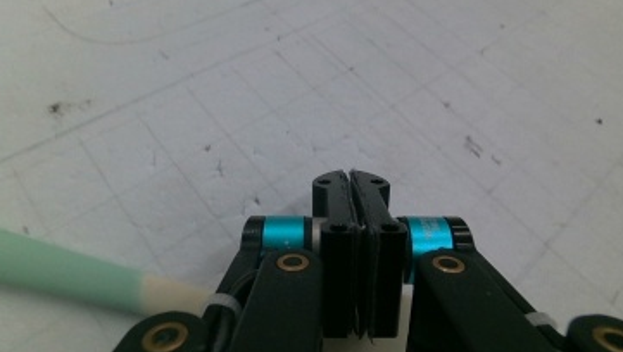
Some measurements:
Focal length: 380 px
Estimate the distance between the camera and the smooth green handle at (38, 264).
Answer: 9.8cm
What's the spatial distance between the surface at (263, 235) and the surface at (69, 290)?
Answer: 5.7cm
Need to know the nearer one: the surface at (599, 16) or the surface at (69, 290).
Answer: the surface at (69, 290)
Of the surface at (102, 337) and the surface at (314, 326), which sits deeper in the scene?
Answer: the surface at (102, 337)
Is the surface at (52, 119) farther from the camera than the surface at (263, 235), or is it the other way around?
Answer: the surface at (52, 119)
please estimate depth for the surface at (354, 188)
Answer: 9.2cm
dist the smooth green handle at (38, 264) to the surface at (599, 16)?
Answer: 27.2cm
